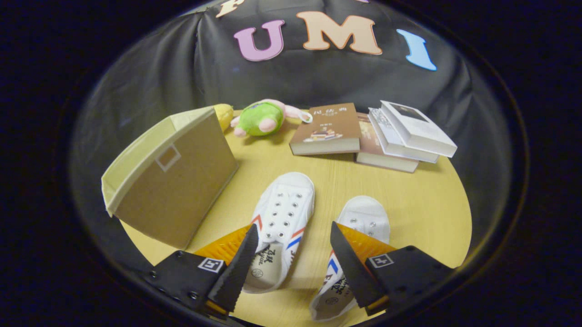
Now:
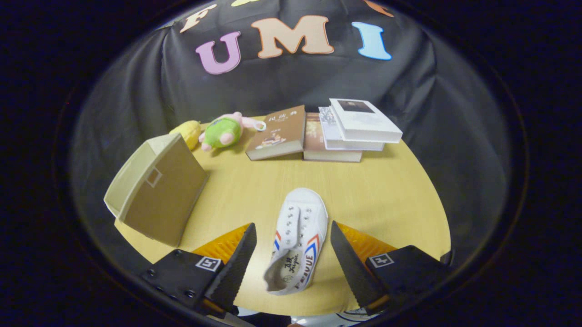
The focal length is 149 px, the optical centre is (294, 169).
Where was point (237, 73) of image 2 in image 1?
[277, 62]
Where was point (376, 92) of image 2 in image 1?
[423, 101]
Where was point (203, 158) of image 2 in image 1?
[234, 145]
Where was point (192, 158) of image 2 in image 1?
[223, 141]
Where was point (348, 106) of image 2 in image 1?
[402, 111]
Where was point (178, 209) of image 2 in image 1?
[193, 203]
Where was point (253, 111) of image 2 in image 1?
[293, 104]
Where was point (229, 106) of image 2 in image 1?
[267, 95]
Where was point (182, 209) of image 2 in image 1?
[199, 203]
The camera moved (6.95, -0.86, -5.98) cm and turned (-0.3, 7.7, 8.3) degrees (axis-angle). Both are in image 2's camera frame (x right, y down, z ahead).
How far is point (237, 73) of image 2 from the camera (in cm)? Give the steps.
In image 1: (277, 62)
Lens distortion: too large to triangulate
Estimated depth ≈ 59.3 cm
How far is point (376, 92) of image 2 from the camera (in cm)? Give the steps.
In image 1: (423, 101)
Lens distortion: too large to triangulate
Estimated depth ≈ 56.2 cm
